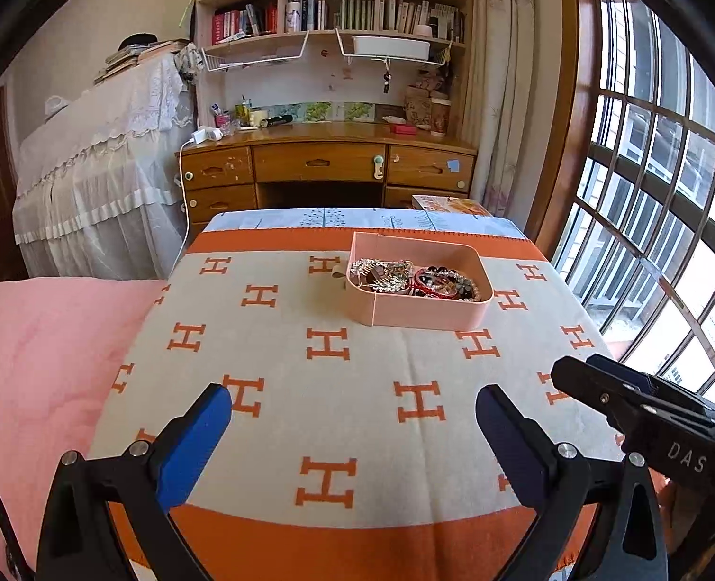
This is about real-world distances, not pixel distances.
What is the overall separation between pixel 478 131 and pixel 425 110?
0.36m

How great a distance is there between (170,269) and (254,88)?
3.300 ft

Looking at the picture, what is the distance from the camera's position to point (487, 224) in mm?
567

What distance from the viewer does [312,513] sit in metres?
0.17

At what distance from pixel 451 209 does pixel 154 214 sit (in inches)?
45.23

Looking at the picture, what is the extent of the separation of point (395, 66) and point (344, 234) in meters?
1.22

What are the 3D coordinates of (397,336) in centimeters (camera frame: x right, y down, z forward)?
(4.5, 5.2, 32.3)

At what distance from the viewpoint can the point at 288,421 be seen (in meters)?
0.24

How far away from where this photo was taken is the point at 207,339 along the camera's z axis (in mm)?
306

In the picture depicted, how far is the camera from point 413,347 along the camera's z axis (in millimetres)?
311

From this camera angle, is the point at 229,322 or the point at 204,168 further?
the point at 204,168

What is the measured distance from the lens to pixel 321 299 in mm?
367

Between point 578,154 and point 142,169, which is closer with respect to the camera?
point 578,154

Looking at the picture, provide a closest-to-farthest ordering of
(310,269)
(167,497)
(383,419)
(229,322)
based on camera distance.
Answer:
(167,497) → (383,419) → (229,322) → (310,269)

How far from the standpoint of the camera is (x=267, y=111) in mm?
1269

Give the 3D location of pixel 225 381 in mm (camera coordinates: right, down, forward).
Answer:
(-134, 92, 265)

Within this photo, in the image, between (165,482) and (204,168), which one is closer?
(165,482)

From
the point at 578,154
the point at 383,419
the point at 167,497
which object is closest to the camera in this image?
the point at 167,497

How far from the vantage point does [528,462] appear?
2.52 inches

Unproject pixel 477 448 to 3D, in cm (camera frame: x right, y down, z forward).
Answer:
(11.0, 14.1, 21.9)

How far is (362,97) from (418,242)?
125.5 cm

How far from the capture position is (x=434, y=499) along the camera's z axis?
185 mm

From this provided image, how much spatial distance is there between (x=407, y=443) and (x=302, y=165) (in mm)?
999
